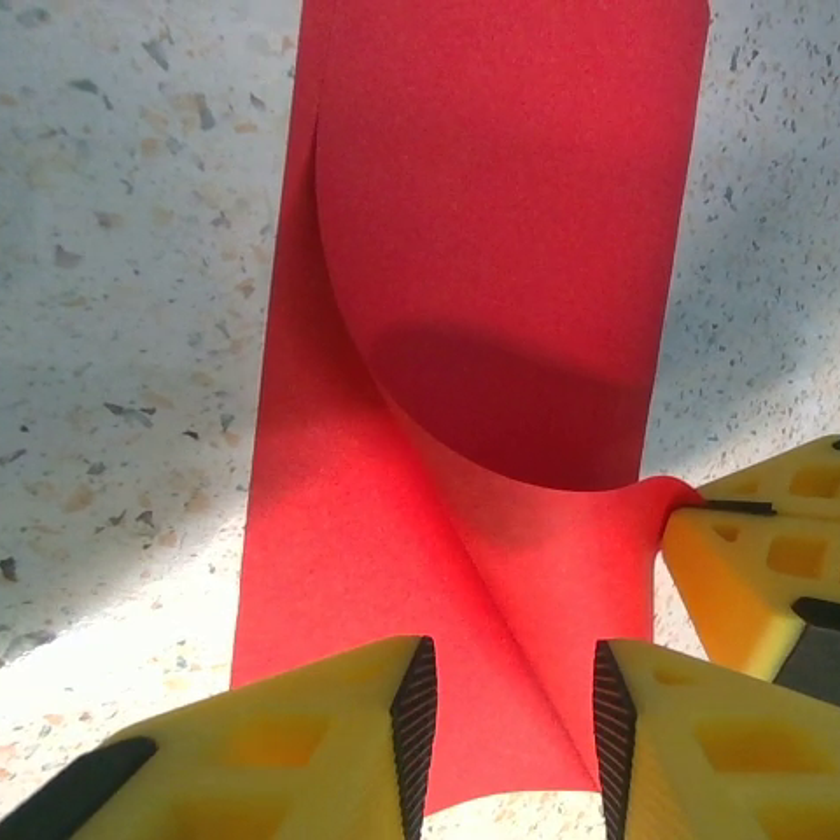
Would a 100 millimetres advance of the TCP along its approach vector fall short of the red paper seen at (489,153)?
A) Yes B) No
B)
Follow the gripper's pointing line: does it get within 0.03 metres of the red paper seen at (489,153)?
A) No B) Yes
A)
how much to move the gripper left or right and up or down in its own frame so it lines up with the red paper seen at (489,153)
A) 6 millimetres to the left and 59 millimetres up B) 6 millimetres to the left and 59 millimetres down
A)
